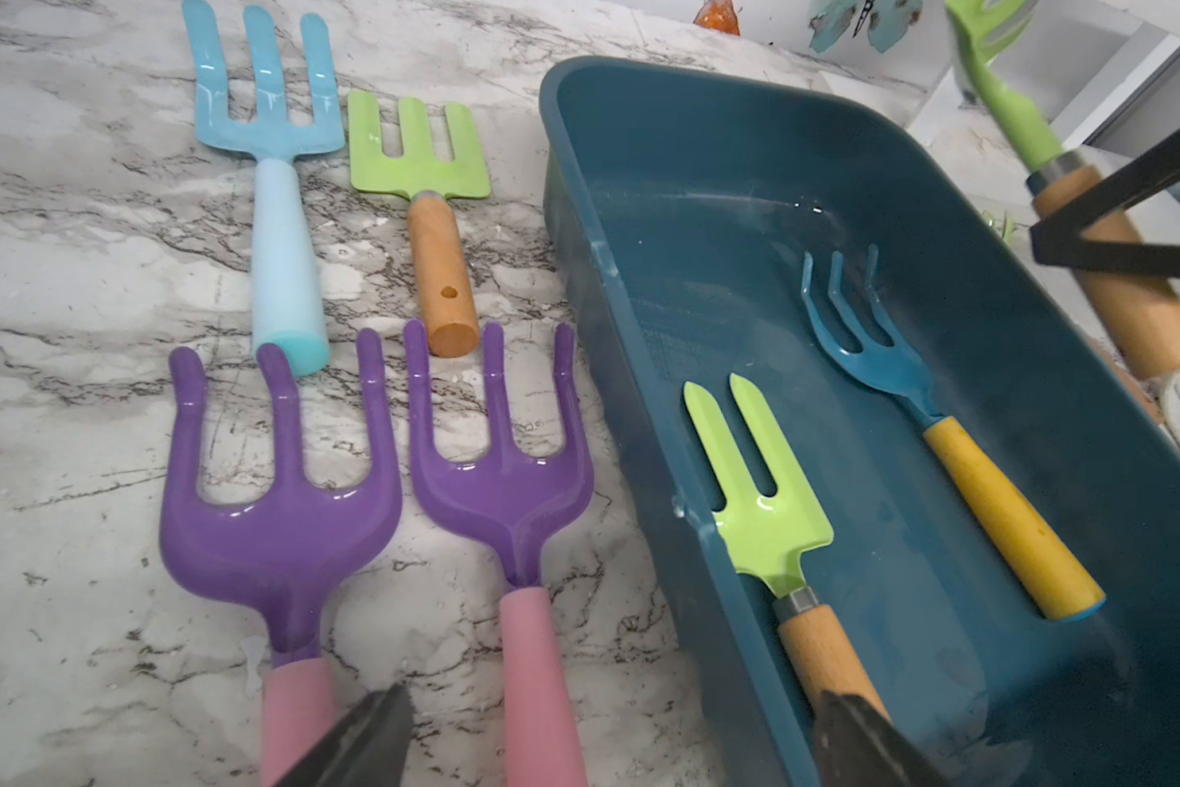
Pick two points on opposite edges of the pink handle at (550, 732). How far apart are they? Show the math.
Physical span ≈ 2.1 cm
Opposite edges: (505, 736), (577, 731)
Span in pixels = √((577 - 505)² + (736 - 731)²) = 72 px
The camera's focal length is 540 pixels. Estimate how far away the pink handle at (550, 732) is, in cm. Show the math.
Distance = focal length · physical span / span in pixels = 540 · 2.1 / 72 = 15.8 cm
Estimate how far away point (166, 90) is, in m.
0.268
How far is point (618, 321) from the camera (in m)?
0.175
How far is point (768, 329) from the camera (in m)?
0.301
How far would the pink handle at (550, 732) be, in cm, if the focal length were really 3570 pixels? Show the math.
Distance = focal length · physical span / span in pixels = 3570 · 2.1 / 72 = 104.1 cm
